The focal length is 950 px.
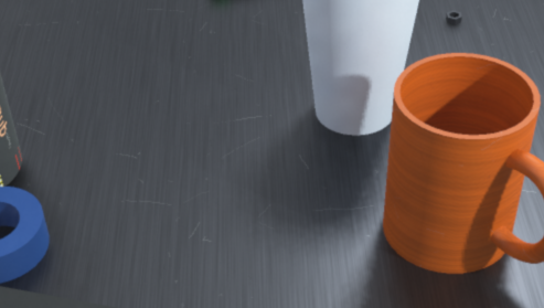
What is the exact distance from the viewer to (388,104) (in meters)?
0.576

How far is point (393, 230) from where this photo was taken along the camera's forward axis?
503mm

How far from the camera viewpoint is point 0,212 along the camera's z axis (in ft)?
1.714

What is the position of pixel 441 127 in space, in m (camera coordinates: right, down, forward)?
(0.091, -0.014, 0.517)

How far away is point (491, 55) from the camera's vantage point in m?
0.644

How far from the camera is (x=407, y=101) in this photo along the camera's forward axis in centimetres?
49.1

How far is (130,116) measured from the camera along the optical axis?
0.603m

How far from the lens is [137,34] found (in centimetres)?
67.5

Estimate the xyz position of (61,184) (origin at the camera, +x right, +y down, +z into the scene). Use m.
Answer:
(-0.125, 0.018, 0.555)

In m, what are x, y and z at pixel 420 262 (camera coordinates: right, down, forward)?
(0.078, 0.057, 0.497)

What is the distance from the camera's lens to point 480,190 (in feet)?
1.504

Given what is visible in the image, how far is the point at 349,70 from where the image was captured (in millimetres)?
547
